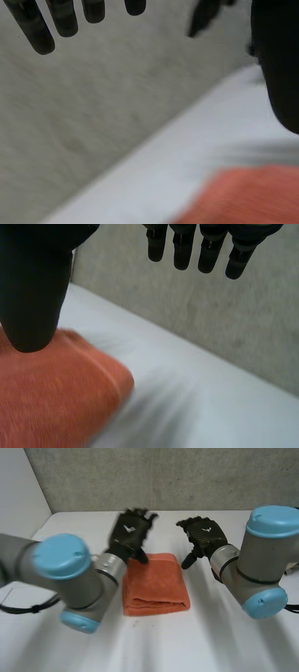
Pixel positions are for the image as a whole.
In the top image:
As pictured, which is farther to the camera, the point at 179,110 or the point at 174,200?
the point at 179,110

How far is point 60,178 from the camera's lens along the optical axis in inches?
23.16

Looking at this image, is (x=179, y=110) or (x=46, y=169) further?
(x=179, y=110)

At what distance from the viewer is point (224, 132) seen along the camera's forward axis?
53.0 centimetres

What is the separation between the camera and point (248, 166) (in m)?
0.373

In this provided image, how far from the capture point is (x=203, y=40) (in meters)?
0.838

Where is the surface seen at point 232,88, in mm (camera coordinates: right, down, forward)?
(256, -72, 779)

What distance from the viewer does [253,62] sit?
3.085ft

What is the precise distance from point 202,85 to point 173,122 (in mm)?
167

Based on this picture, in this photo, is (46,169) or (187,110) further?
(187,110)

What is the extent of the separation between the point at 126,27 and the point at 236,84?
0.378 meters

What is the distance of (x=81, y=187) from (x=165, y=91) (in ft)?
1.164

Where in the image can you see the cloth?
(256,217)

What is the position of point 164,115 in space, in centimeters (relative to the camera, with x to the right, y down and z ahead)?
(4.3, 0.8, 73.7)

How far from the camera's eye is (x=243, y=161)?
1.292ft

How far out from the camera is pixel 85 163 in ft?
2.031

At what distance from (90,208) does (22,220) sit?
160mm

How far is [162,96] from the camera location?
742 millimetres
